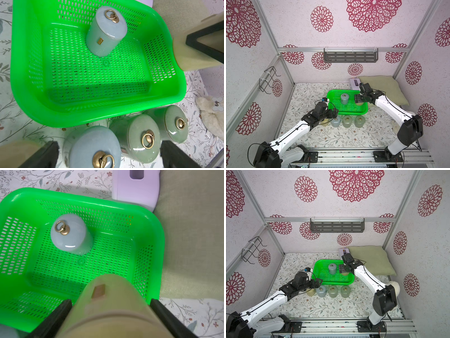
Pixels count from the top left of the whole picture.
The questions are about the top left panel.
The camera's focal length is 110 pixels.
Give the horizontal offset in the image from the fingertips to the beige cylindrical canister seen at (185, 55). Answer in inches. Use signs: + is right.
5.2
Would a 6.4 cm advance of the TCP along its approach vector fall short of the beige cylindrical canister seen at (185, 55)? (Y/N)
Y
